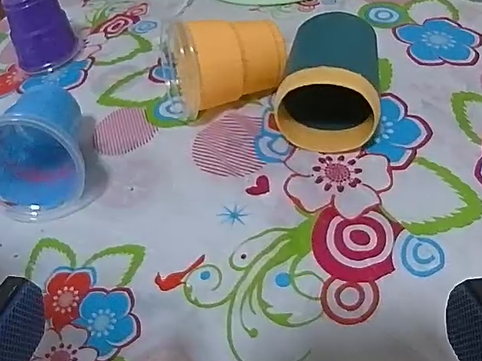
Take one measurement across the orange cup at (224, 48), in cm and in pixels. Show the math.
Actual size ≈ 6.2 cm
Opposite edges: (214, 19), (243, 100)
Apparent size = √((243 − 214)² + (100 − 19)²) = 86 px
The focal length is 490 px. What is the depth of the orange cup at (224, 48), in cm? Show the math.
Distance = focal length × actual size / apparent size = 490 × 6.2 / 86 = 35.3 cm
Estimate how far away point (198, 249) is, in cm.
26.9
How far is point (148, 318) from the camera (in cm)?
23.8
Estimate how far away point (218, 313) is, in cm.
23.7
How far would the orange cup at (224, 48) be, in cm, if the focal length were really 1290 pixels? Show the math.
Distance = focal length × actual size / apparent size = 1290 × 6.2 / 86 = 93.0 cm
